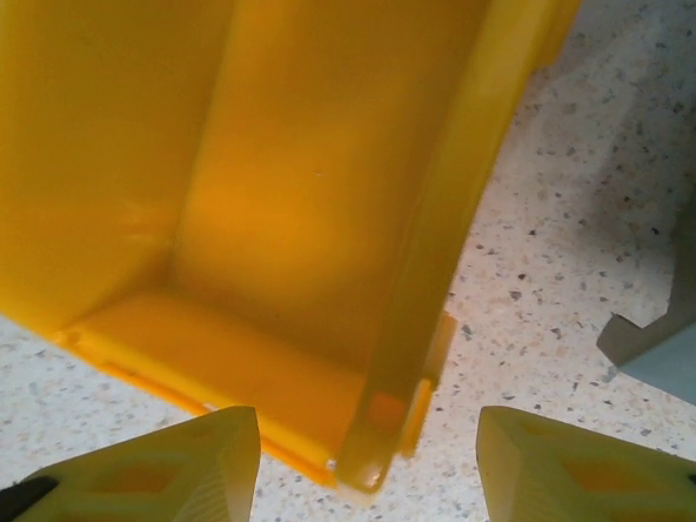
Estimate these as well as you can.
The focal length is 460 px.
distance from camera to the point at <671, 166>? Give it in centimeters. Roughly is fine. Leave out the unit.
13
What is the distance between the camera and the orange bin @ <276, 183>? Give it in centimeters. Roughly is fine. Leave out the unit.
17
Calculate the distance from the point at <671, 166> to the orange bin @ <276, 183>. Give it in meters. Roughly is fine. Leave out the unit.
0.13
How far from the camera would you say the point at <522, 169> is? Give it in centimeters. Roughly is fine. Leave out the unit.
14
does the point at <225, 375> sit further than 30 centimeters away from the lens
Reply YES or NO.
NO
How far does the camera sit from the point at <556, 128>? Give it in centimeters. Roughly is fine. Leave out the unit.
14
